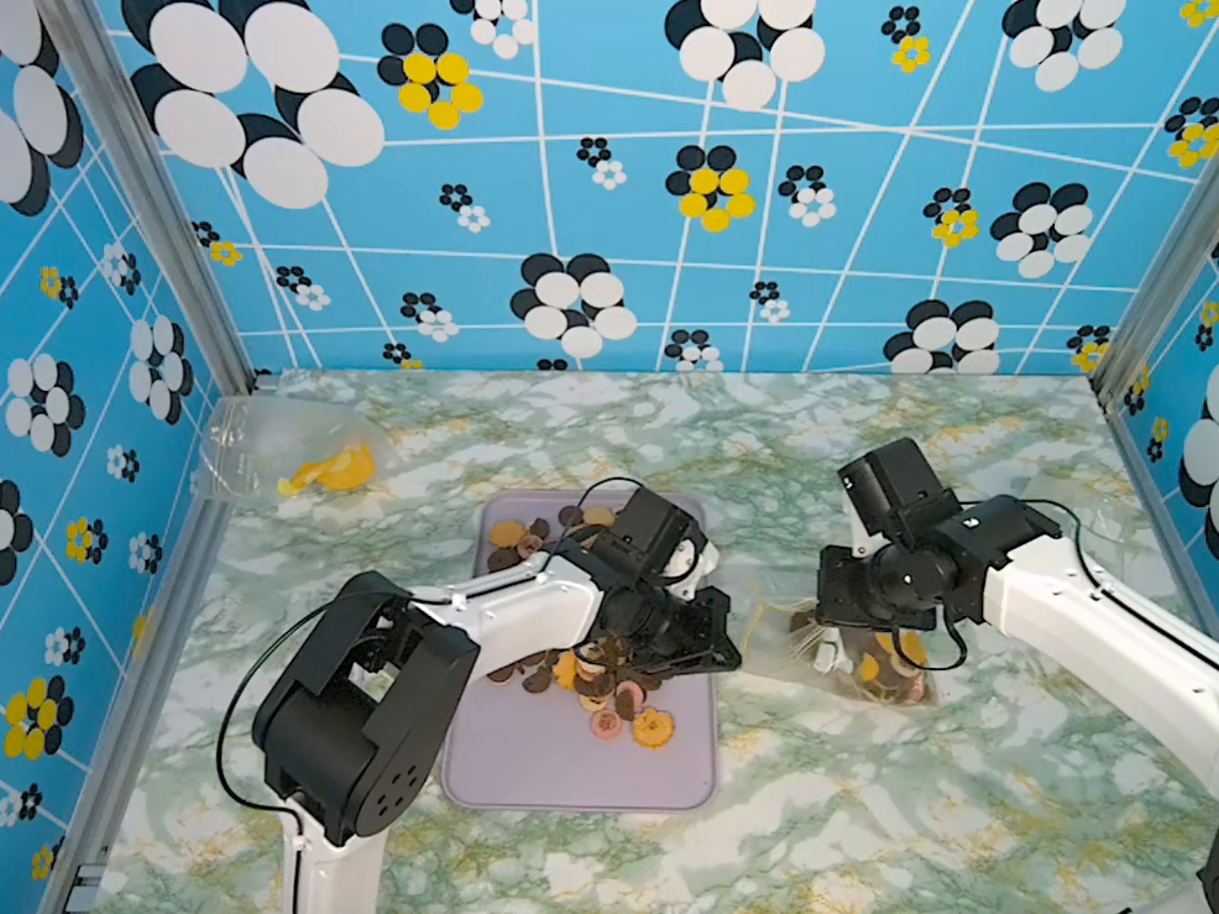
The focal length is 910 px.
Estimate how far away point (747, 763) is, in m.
0.90
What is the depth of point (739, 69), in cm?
94.3
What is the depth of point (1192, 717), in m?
0.48
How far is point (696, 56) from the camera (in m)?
0.93
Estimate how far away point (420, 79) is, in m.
0.95
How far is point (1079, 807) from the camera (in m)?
0.87
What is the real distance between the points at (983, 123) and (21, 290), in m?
0.98
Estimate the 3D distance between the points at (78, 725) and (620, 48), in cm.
87.5
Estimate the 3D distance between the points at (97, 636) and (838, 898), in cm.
78.6
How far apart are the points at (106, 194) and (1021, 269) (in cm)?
105.8
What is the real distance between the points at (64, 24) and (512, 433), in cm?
62.6
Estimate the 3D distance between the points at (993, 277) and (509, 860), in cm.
87.3
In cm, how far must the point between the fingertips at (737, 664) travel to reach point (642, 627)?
15.5
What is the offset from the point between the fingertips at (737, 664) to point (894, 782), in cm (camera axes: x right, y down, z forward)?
15.2, 11.1, -1.9
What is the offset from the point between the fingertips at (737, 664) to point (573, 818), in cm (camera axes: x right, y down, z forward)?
-16.3, 13.6, -4.6
